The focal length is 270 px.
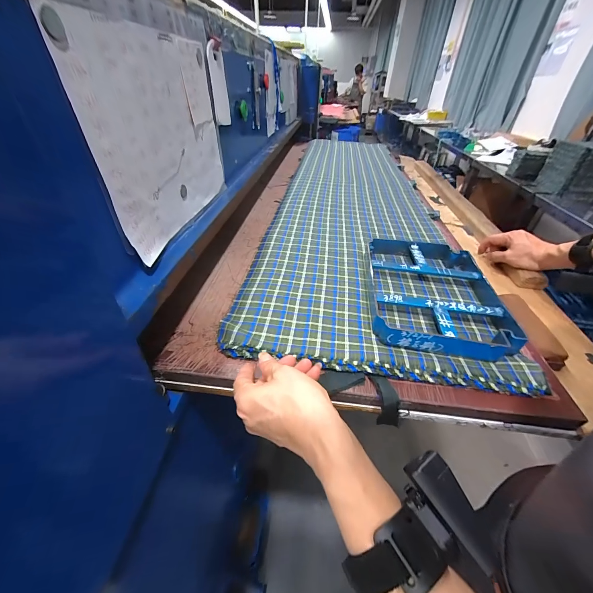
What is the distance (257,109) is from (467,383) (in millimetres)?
820

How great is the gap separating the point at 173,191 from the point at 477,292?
52.1 centimetres

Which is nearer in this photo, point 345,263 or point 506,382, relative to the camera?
point 506,382

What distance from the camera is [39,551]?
0.695 metres

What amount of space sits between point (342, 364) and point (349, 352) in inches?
0.86

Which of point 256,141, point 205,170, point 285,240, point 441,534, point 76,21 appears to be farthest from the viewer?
point 256,141

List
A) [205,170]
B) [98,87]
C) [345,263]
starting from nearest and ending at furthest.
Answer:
[98,87] < [205,170] < [345,263]

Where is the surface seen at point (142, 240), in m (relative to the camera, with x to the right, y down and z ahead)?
(-0.175, -0.063, 0.307)

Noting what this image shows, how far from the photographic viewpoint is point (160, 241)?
344mm

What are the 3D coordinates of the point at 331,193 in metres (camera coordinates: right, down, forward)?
(0.110, -0.320, 0.844)

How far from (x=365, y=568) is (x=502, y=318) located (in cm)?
37.8

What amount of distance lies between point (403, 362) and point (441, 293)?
19.8cm

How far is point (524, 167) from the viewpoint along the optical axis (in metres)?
1.772

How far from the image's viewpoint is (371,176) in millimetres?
1004

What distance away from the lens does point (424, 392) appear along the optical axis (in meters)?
0.336

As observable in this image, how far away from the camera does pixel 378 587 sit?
164 millimetres

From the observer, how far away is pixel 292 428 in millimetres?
228

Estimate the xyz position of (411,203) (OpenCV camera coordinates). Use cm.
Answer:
(35.4, -28.7, 83.1)

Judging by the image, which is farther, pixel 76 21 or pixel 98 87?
pixel 98 87

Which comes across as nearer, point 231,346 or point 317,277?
point 231,346

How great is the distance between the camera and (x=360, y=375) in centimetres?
34.5

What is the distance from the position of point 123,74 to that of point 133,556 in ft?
3.665

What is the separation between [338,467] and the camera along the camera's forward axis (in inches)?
7.84
